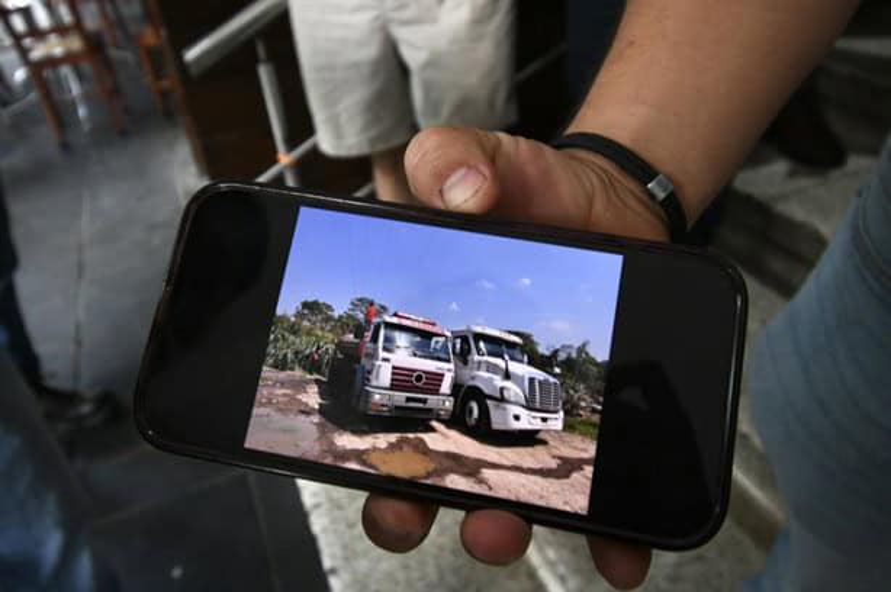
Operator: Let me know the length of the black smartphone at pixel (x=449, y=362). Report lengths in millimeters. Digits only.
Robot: 145
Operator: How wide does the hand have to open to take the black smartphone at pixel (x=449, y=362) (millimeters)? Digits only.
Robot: 70
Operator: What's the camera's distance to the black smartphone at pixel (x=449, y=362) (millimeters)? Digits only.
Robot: 159
